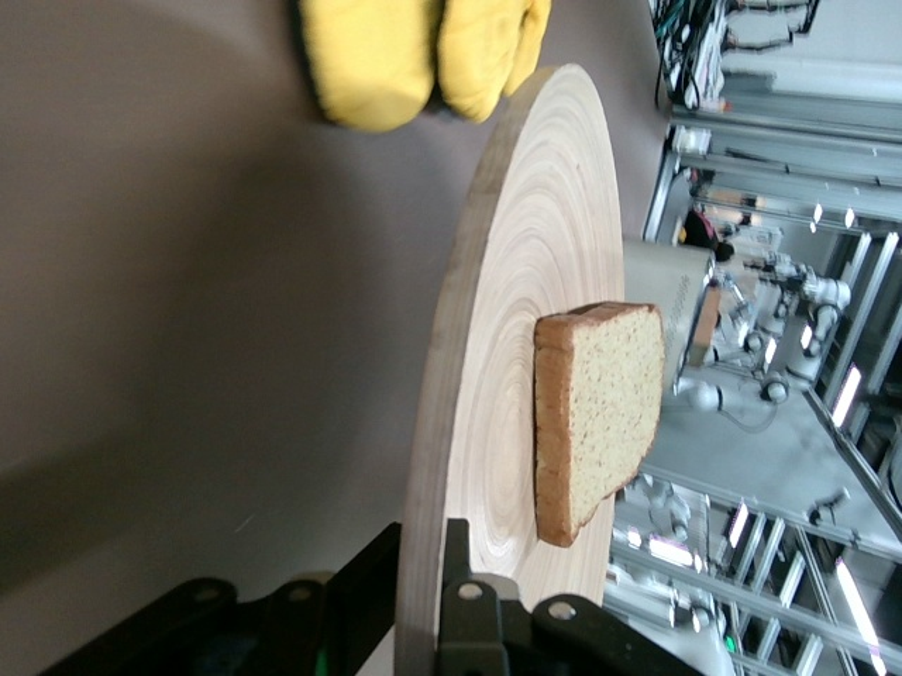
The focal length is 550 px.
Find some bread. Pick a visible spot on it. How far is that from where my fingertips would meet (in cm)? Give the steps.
Where the fingertips would meet: pixel (421, 550), depth ≈ 16.4 cm
Bread: pixel (599, 358), depth ≈ 22.4 cm
Forward = object depth - fingertip depth = 22.4 - 16.4 = 6.0 cm
Right of the fingertips ≈ 6.9 cm
Down from the fingertips ≈ -5.6 cm
Straight-line distance = √(forward² + right² + down²) = √(6.0² + 6.9² + (-5.6)²) = 10.7 cm
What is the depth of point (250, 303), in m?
0.213
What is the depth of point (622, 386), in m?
0.246
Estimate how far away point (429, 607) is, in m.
0.102
